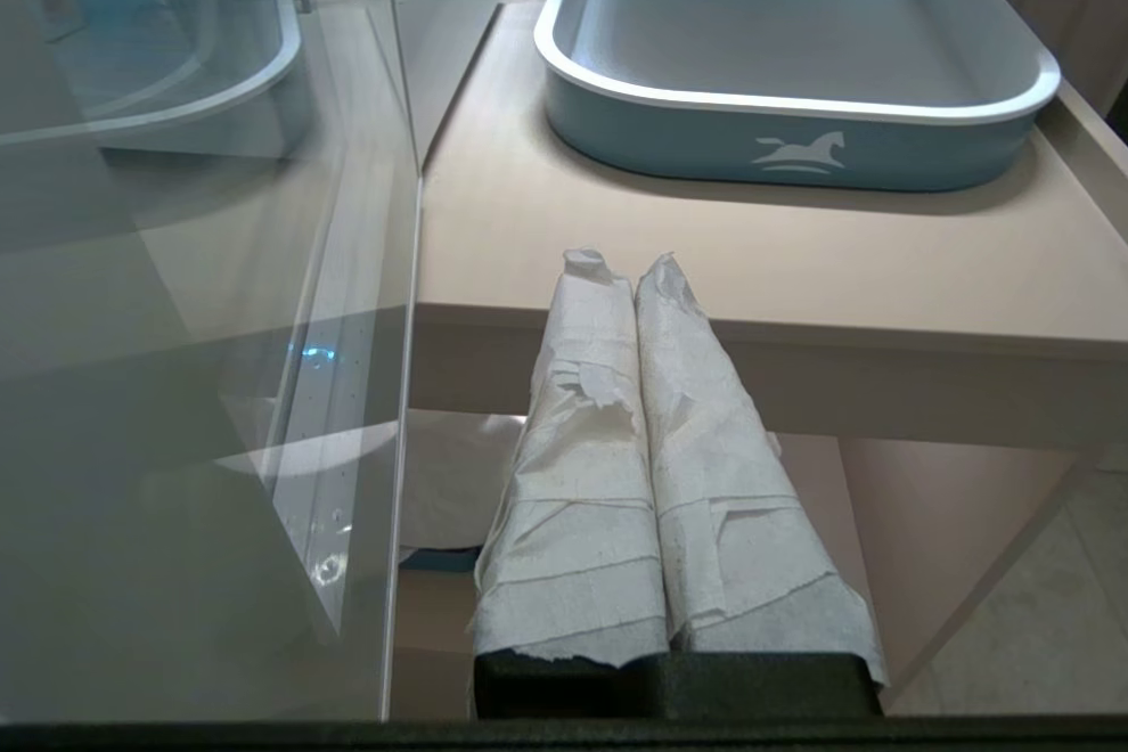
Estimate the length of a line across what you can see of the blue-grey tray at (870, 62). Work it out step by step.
Physical size: about 34.0 cm
Opposite edges: (537, 48), (1058, 71)
Size in the image = sqrt((1058 - 537)^2 + (71 - 48)^2) = 522 px
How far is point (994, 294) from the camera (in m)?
0.414
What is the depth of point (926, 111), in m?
0.443
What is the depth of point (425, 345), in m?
0.424
